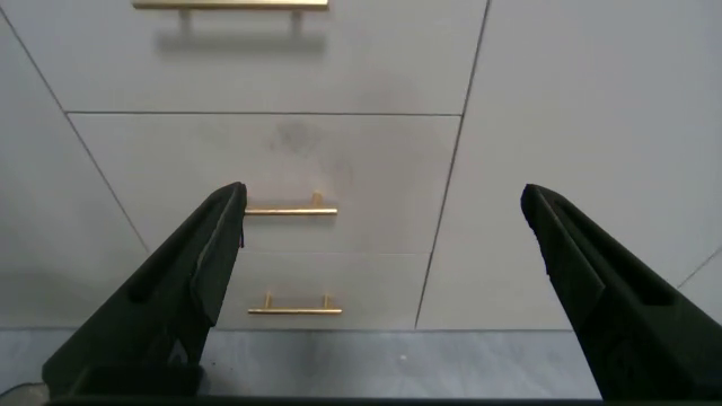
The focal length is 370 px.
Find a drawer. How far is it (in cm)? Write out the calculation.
Location: (375, 56)
Opposite edges: (33, 56), (473, 56)
Size in pixels = 473 - 33 = 440 px
Physical size: about 40.1 cm
Distance = focal length * physical size / size in pixels = 370 * 40.1 / 440 = 33.7 cm
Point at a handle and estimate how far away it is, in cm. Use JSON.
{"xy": [327, 310], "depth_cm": 60.9}
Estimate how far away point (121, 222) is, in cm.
49.2
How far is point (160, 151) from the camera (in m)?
0.410
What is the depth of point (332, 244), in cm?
54.0
